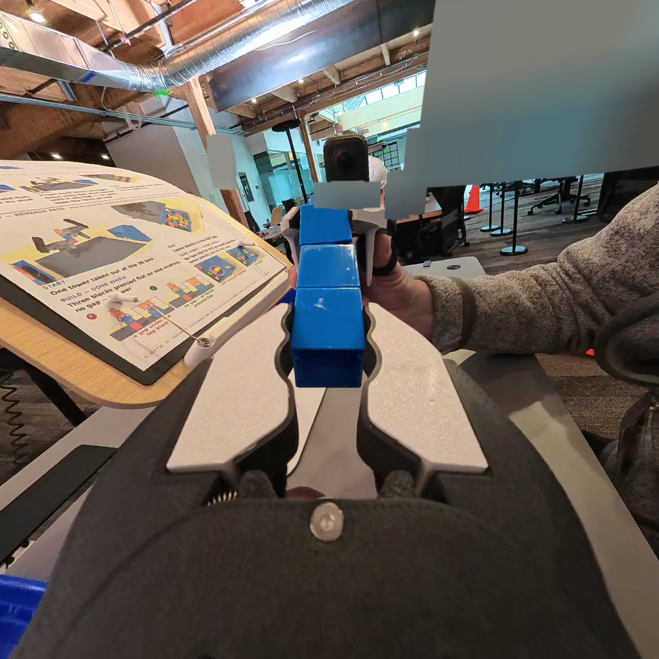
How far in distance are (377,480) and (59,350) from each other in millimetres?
293

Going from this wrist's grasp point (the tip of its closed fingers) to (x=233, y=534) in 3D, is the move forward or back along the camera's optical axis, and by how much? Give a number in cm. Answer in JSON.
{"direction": "back", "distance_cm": 9.5}

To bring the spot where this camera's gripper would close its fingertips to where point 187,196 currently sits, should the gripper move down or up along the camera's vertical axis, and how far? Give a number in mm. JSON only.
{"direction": "up", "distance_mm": 199}

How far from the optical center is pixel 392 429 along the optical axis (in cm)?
6.9

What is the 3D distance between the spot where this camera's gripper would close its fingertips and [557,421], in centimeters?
30.5

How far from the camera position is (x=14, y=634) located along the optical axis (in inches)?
8.67

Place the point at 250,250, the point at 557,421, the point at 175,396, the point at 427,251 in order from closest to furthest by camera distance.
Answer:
the point at 175,396
the point at 557,421
the point at 250,250
the point at 427,251

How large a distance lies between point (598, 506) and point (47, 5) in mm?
5466

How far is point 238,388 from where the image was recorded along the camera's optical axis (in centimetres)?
8.1

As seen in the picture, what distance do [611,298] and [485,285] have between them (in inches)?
5.06

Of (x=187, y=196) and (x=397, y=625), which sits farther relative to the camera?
(x=187, y=196)

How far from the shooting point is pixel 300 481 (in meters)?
0.304

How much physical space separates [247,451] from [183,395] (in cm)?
2.8

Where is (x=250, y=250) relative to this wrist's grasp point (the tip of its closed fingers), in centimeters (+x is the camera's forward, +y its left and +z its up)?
(28.6, 12.2, 11.3)

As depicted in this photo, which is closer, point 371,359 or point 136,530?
point 136,530

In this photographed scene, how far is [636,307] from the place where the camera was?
0.281 meters

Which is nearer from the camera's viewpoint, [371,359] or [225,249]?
[371,359]

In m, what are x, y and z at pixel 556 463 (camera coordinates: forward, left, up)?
(0.258, -0.212, -0.125)

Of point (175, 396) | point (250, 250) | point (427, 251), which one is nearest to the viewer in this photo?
point (175, 396)

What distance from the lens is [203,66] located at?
11.161ft

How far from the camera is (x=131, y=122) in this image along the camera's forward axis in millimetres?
4824

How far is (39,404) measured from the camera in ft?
8.025

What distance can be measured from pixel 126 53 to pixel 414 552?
5.641 meters

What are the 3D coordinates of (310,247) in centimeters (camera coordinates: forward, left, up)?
(15.3, 1.1, 4.5)

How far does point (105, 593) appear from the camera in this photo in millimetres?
41

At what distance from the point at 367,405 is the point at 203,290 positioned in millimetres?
296

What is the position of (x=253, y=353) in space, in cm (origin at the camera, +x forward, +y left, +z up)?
(9.4, 2.6, -0.8)
